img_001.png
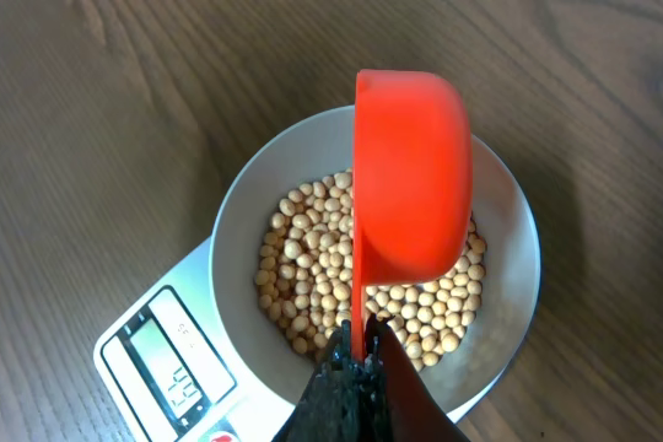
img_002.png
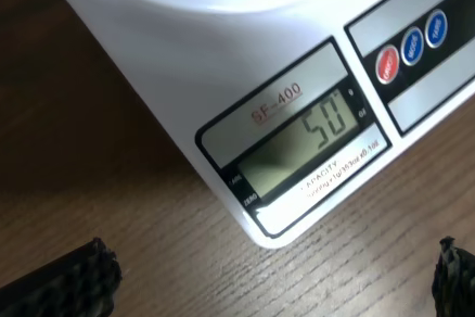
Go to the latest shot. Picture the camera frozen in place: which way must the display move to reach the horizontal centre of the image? left
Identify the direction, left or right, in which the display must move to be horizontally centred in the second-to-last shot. right
